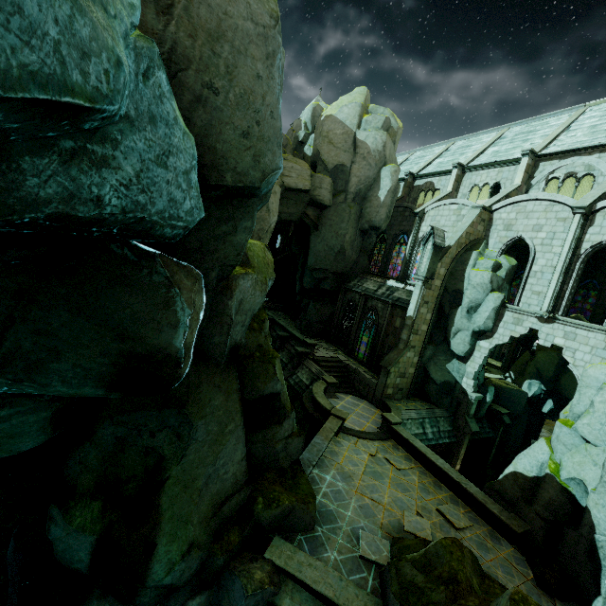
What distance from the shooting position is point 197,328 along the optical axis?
7203mm

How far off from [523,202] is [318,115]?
26.3m

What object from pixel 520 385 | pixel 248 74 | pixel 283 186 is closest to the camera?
pixel 248 74

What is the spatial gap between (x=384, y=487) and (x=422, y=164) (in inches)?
1339

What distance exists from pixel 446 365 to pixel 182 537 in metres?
19.9

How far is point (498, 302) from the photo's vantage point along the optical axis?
64.8ft

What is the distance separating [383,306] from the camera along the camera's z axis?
80.2ft

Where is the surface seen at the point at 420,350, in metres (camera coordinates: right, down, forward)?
(8.58, 3.48, 22.06)

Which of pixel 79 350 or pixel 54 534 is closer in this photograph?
pixel 79 350

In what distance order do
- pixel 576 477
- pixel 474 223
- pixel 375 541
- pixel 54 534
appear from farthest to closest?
pixel 474 223 > pixel 576 477 > pixel 375 541 > pixel 54 534

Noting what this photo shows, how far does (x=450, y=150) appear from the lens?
33.7 metres

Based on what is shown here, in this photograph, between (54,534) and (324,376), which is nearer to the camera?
(54,534)

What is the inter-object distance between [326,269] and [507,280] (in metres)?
14.3

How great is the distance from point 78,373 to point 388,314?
2100cm

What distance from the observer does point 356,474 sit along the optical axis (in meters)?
13.8

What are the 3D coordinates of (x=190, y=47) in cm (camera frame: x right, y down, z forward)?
(-175, -397, 472)

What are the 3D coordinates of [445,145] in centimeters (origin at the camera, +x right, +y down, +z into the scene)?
(1675, -1854, 3562)

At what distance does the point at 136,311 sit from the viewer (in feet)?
19.1

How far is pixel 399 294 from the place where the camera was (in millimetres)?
23906

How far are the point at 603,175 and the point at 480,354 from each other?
1374cm

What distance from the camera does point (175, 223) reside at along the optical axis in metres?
4.54

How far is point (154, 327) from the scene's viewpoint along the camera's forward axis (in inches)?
235
